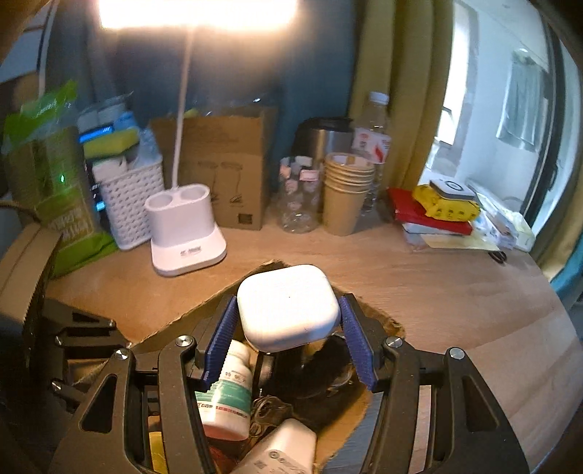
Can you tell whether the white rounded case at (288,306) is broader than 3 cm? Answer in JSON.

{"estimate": true}

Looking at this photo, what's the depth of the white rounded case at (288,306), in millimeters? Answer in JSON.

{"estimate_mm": 107}

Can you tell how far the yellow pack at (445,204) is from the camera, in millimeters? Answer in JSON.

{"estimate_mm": 320}

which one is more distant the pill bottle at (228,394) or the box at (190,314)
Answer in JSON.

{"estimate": "box"}

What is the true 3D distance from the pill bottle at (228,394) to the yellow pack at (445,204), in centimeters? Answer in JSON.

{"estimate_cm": 40.6}

